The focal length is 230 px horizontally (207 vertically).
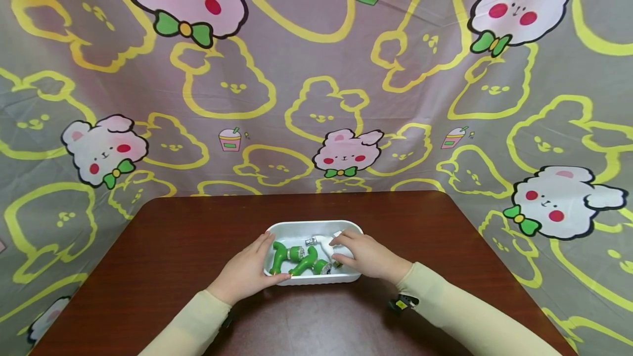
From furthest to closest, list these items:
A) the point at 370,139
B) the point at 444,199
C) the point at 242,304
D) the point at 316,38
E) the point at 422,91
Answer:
the point at 444,199 → the point at 370,139 → the point at 422,91 → the point at 242,304 → the point at 316,38

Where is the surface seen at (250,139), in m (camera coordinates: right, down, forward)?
(-0.175, -0.114, 0.615)

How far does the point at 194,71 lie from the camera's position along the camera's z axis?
48.3cm

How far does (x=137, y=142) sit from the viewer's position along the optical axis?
1.995ft

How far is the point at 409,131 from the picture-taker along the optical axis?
2.037 feet

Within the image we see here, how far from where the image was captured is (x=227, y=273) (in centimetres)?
43.6

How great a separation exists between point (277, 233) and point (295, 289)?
0.500ft

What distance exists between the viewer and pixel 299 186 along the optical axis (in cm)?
75.8

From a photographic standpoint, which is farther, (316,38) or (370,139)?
(370,139)

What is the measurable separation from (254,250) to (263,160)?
291mm

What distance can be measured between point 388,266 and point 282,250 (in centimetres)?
26.7

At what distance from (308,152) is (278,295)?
394mm

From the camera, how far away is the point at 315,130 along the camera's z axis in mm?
590

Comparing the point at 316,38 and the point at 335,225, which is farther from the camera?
the point at 335,225

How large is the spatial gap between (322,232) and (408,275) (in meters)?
0.28

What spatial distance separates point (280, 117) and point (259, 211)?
331mm

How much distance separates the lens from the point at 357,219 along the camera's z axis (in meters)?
0.69

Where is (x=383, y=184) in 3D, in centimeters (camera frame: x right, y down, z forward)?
(22.3, 2.3, 77.7)

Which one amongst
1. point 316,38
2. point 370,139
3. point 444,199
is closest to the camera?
point 316,38

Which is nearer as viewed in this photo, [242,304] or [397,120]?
[242,304]

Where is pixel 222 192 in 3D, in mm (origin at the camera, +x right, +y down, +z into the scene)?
(-309, 50, 762)

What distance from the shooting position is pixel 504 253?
0.58 meters

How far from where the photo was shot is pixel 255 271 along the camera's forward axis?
0.45m
